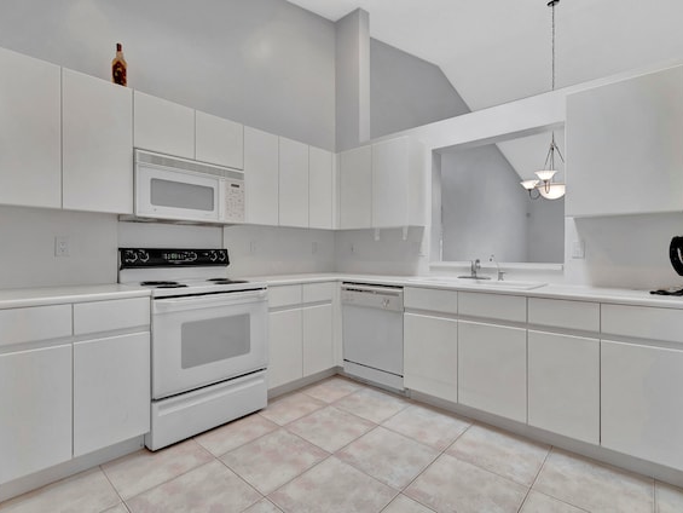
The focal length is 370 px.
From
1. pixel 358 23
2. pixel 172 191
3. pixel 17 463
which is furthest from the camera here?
pixel 358 23

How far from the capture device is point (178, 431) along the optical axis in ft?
7.19

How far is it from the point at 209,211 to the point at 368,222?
1.44m

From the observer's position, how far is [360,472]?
6.36 feet

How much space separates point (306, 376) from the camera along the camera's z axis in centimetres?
308

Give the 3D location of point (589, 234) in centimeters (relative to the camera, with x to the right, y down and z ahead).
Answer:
(167, -15, 249)

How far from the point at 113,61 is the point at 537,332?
3.23m

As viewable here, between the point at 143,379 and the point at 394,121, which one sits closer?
the point at 143,379

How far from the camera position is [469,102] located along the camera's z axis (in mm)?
5605

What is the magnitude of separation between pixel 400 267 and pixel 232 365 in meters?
1.83

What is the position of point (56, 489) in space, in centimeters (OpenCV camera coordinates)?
(-138, 113, 179)

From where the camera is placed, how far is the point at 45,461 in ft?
5.77

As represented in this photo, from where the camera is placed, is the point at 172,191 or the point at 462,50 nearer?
the point at 172,191

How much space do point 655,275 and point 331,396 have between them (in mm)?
2331

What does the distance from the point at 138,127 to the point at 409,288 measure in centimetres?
214

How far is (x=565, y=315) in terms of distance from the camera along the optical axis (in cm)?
207

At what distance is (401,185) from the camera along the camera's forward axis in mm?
3237

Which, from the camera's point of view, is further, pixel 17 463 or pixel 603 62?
pixel 603 62

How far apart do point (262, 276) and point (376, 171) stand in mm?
1427

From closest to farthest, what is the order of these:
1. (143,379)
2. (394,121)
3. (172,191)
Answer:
(143,379) < (172,191) < (394,121)

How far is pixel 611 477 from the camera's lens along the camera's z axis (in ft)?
6.18

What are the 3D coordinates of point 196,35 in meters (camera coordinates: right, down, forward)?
(-1.19, -1.81, 3.02)

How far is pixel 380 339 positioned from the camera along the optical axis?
118 inches
